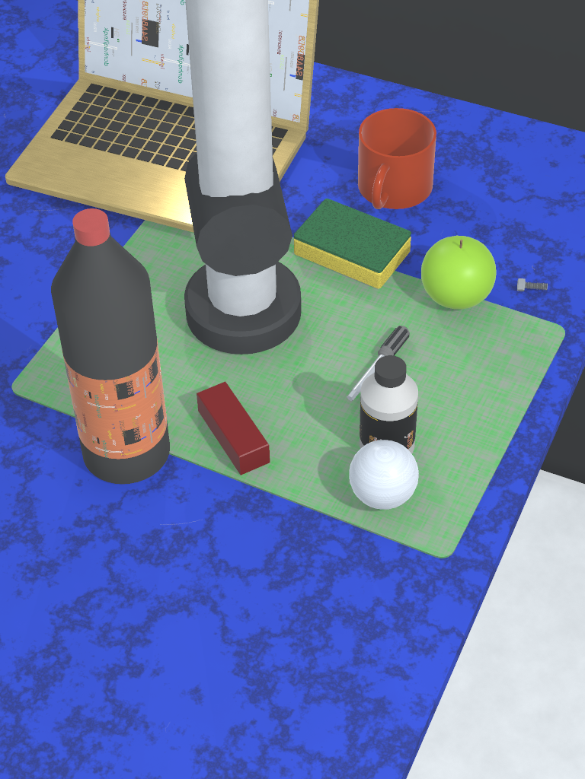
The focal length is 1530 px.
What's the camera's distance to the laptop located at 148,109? 6.1 feet
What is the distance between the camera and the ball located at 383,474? 4.7 feet
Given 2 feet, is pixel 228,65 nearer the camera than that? no
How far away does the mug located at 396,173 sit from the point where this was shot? 5.7 feet
